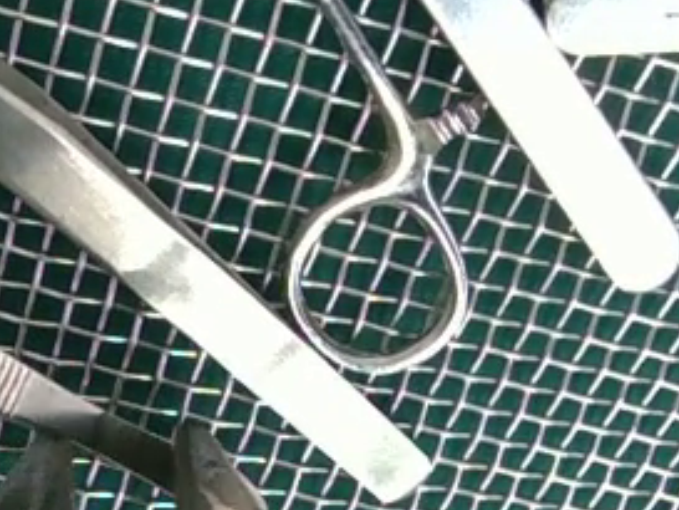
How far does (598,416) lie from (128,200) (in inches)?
3.30

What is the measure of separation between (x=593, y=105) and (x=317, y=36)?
0.04 meters

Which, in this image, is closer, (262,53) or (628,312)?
(262,53)

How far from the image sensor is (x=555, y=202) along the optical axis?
15.7cm

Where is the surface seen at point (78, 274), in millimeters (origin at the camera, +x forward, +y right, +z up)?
(138, -35, -3)

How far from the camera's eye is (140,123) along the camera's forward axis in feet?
0.44

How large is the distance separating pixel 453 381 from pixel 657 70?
51 mm

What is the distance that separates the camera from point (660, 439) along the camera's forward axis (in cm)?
17.8

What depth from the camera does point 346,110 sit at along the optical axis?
14.2cm

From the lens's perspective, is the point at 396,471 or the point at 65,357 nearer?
the point at 65,357

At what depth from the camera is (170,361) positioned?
0.15 m

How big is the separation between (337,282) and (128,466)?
0.04m

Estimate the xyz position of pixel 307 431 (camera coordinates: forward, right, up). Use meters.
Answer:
(0.156, -0.005, -0.026)

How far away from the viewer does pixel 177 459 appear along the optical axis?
0.15 m

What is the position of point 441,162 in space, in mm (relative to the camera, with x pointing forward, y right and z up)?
(148, 12, 12)

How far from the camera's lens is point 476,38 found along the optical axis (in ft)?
0.45

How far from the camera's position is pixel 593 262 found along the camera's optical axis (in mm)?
162

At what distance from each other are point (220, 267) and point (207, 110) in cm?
2.1

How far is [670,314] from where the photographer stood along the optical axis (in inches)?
6.75

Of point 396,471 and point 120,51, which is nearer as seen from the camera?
point 120,51
